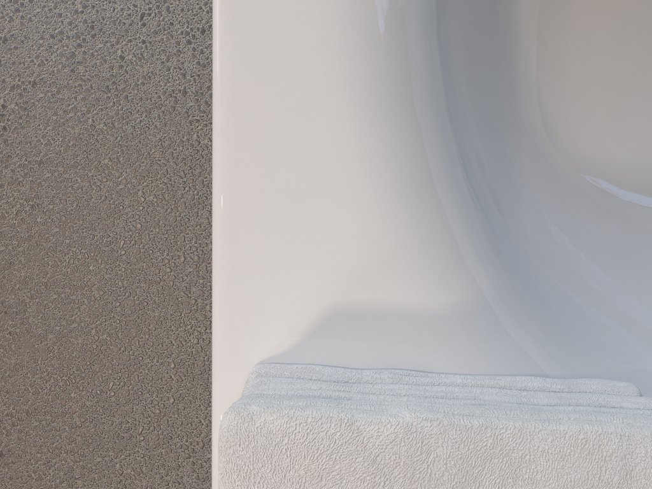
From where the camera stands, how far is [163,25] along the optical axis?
964mm

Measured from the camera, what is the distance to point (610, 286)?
752 millimetres

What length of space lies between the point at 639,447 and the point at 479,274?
7.5 inches

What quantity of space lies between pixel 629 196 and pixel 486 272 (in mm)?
570

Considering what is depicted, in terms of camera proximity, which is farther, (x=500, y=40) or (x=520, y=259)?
(x=500, y=40)

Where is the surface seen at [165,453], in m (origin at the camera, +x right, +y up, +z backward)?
(-0.27, -0.36, -0.96)

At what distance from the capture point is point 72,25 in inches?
37.9

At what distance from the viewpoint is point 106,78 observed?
96cm

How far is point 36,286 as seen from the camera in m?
0.96

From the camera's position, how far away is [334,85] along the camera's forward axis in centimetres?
46

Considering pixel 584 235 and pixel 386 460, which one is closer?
pixel 386 460

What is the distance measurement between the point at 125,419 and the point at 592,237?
807mm

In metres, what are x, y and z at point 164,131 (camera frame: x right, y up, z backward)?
(-0.27, 0.18, -0.96)

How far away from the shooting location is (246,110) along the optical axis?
46cm

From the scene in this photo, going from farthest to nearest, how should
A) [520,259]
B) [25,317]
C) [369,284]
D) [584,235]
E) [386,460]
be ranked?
[25,317], [584,235], [520,259], [369,284], [386,460]

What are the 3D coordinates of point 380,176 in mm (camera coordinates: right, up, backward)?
(44, 51, -459)

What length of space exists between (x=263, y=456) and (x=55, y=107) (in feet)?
2.76

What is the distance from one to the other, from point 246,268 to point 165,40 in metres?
0.66

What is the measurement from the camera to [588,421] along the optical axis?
1.10 feet

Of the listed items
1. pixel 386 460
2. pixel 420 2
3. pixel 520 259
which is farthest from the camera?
pixel 520 259

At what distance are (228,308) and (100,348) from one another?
1.97 ft

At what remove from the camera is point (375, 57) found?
47 cm

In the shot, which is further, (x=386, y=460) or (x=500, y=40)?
(x=500, y=40)
